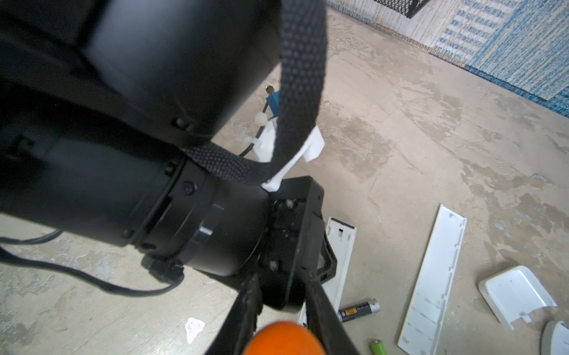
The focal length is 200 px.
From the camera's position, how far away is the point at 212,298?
19.1 cm

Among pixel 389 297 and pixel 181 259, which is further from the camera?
pixel 389 297

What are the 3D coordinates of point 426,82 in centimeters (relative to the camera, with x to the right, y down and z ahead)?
(24.1, -14.4, 33.4)

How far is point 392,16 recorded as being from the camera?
15.93 inches

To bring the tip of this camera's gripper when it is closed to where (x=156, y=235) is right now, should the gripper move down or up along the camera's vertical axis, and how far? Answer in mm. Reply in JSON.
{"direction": "up", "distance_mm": 28}

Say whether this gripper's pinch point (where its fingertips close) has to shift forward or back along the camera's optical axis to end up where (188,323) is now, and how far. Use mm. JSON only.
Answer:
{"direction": "forward", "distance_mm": 89}

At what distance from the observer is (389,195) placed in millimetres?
243

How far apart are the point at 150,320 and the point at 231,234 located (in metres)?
0.16

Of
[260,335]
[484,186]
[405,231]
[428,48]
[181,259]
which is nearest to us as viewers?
[260,335]

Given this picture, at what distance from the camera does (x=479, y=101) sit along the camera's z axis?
0.32 metres

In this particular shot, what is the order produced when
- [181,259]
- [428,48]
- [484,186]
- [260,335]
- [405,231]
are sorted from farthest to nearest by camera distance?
[428,48], [484,186], [405,231], [181,259], [260,335]

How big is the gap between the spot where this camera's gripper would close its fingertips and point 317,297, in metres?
0.03

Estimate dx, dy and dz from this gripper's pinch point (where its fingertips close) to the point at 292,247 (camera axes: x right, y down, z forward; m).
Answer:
(0.006, -0.017, 0.005)

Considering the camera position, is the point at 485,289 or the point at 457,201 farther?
the point at 457,201

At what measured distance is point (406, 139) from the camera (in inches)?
11.03

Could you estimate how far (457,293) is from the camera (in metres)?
0.20

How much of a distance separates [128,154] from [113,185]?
11mm

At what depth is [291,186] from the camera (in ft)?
0.39

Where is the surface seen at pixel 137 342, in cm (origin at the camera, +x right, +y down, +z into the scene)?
(-12.7, 13.9, 17.6)

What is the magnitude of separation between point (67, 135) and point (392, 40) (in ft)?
1.60

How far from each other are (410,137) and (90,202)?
333 mm

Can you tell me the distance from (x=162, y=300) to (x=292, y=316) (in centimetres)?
18.1

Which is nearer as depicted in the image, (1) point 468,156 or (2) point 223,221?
(2) point 223,221

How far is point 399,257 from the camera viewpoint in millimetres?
211

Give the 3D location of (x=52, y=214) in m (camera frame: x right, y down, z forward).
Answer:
(-0.074, 0.012, 0.065)

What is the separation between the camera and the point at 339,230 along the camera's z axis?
0.730ft

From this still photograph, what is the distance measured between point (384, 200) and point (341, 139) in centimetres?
9.3
